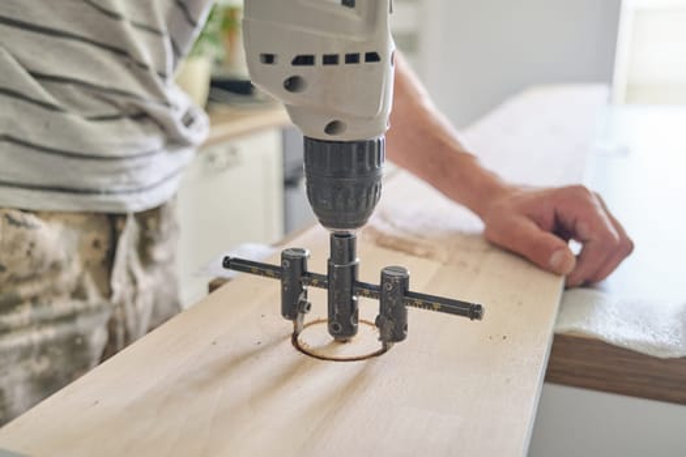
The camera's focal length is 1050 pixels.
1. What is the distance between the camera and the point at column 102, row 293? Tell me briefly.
Somewhere near 74.3 cm.
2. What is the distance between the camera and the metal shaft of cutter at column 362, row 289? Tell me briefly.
Somewhere near 57.6 cm.
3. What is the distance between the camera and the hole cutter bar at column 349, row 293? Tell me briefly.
Somewhere near 58.0 cm.
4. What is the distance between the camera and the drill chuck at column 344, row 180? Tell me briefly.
Somewhere near 54.6 cm.
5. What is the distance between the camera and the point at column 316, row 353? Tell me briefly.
Somewhere near 58.4 cm.
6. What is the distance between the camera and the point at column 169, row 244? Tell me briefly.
Somewhere near 82.0 cm.
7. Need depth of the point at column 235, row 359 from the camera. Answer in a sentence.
Its depth is about 57.4 cm.
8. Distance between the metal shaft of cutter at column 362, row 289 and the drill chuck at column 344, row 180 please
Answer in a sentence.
It's about 6.6 cm.
